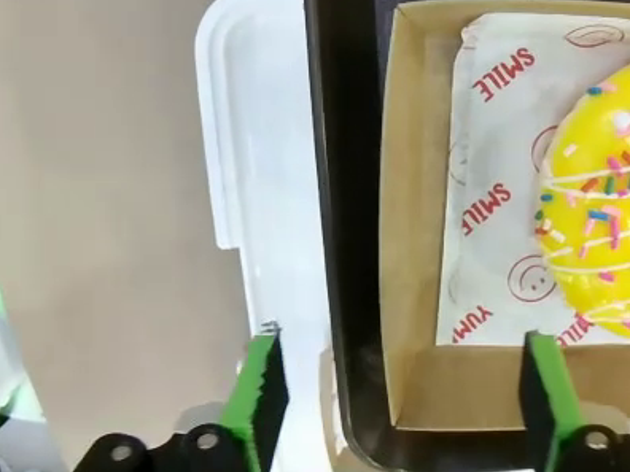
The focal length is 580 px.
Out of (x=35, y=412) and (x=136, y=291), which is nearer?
(x=136, y=291)

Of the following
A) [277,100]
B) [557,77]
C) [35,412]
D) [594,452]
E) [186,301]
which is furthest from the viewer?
[35,412]

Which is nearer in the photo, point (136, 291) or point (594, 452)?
point (594, 452)

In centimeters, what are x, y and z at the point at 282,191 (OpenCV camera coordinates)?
(-2.3, -3.1, 40.5)

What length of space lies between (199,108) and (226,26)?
7.0cm

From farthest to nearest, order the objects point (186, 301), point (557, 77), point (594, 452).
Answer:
point (186, 301) > point (557, 77) > point (594, 452)

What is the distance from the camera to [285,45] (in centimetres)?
35.9

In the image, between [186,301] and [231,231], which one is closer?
[231,231]

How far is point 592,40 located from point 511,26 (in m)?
0.028

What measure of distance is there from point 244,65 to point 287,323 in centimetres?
19.7

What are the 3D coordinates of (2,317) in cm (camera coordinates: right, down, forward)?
(-41.1, 11.0, 67.8)

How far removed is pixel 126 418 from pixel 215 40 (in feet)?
1.217

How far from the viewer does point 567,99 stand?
0.174m

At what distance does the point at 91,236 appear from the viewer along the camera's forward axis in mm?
451

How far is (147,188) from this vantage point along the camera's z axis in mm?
427

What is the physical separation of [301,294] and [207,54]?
0.190 metres

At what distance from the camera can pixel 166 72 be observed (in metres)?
0.389

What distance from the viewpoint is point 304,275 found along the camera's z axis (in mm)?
431

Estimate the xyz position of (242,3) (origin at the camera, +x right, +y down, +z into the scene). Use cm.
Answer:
(-4.7, -14.3, 33.8)

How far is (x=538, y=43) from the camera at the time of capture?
0.169m

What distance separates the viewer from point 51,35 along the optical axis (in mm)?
390

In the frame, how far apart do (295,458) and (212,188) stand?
26.1 cm

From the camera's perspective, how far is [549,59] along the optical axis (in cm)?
17.1
